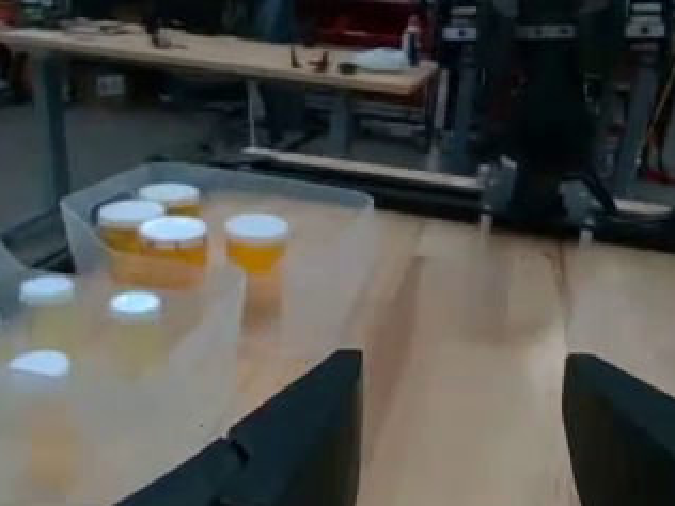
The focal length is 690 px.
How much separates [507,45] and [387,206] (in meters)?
0.293

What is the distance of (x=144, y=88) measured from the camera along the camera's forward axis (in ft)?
14.211

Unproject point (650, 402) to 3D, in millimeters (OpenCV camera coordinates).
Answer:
(39, 19, 82)

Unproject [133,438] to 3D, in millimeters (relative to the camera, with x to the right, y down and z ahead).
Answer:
(-88, 81, 310)

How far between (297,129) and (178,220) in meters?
3.058

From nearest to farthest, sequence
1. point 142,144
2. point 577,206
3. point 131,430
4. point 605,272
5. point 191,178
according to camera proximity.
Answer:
point 131,430 < point 191,178 < point 605,272 < point 577,206 < point 142,144

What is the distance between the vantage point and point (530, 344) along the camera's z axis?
1.663 ft

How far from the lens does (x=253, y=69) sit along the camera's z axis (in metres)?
2.180

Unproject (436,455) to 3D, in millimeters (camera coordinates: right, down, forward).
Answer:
(56, 115, 384)

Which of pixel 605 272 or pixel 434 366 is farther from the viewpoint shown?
pixel 605 272

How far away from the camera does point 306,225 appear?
1.959ft

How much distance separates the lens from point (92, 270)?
0.497 metres

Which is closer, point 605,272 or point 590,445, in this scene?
point 590,445

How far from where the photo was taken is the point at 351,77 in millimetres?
2125

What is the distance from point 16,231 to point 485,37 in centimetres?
257.8

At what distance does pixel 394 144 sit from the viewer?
12.329 feet

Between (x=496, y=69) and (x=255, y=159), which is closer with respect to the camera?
(x=496, y=69)

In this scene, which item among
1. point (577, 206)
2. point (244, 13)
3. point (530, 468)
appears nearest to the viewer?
point (530, 468)

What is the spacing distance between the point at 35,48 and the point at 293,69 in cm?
87.2

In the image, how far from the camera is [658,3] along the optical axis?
1.670ft

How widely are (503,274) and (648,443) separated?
570mm

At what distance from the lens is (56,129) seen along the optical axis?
111.39 inches

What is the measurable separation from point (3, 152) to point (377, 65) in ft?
7.584
